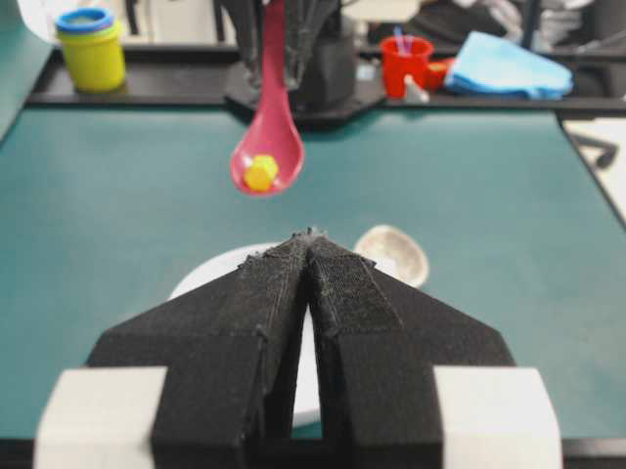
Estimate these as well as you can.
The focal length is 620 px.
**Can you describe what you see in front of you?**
My dark gripper fingers reach over a teal tabletop, with a white round plate partly hidden behind them and a small pale round object beside it. Ahead, another dark gripper appears to hold a pink spoon with a small yellow piece in its bowl. Along the far edge are a yellow and blue container, a red cup and a light blue cloth.

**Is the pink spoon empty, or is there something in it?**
It holds a small yellow piece.

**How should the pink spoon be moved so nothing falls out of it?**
Keep its bowl level and move it slowly so the yellow piece doesn't tip out.

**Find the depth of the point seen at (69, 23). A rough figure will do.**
75 cm

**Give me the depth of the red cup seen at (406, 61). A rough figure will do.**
78 cm

